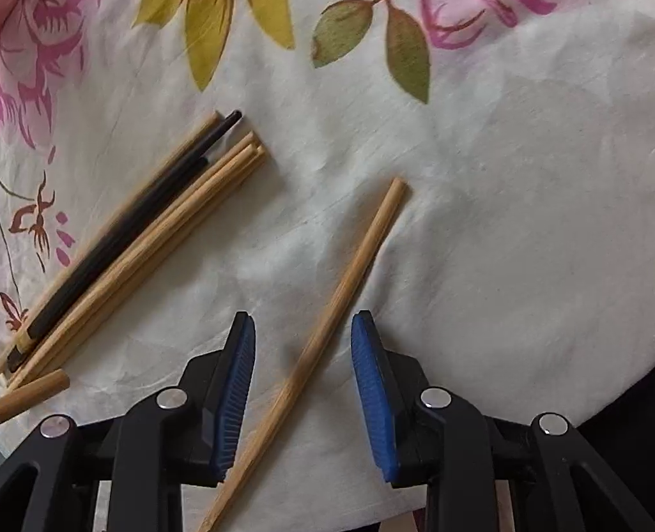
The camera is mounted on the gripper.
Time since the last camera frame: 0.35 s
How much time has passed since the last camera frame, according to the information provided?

0.35 s

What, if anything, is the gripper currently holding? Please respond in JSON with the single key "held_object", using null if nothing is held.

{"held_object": null}

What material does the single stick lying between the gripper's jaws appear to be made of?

It appears to be made of wood.

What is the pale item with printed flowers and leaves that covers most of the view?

It is a cloth with a floral print.

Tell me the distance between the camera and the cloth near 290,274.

approximately 13.3 cm

